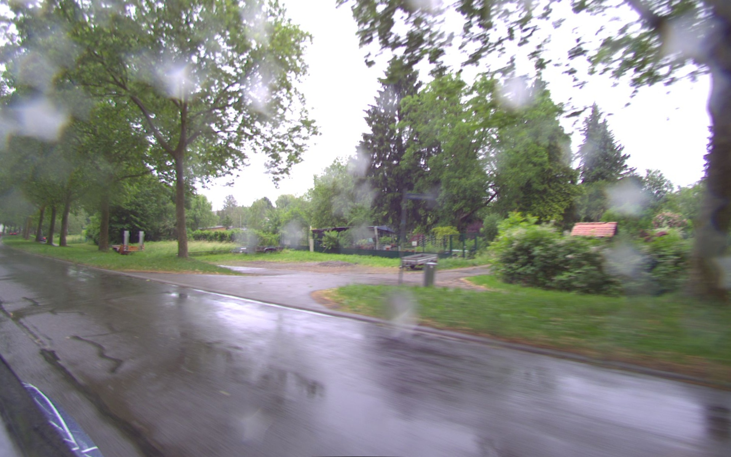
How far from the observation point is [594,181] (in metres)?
52.5

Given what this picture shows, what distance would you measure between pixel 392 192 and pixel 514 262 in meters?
27.3

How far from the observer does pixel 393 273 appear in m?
19.3

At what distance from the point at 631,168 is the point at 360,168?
35622mm

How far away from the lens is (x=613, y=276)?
13.0 meters

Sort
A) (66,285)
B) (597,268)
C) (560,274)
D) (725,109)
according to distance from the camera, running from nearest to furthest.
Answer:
(725,109), (66,285), (597,268), (560,274)

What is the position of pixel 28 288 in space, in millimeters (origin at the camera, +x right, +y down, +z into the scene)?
(-9436, 1693, 10823)

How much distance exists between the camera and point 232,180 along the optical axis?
704 inches

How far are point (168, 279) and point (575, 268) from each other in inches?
553

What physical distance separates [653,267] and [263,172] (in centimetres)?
1769

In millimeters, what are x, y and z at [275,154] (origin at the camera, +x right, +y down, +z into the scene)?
(-4678, -3908, 20973)

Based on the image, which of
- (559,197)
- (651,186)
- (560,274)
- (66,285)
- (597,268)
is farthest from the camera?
(651,186)

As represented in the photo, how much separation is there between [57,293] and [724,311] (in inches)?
532

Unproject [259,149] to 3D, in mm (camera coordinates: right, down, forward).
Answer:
(-6325, -4730, 23805)

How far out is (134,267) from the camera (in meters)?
15.8

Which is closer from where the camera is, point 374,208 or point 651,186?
point 374,208

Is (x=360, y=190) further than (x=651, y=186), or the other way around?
(x=651, y=186)

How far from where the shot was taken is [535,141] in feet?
110

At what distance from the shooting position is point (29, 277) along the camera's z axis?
13.5m

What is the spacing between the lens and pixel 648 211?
26098mm

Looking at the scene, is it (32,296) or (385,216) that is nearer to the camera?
(32,296)

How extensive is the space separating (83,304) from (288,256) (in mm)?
25375

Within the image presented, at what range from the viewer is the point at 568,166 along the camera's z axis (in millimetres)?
34652
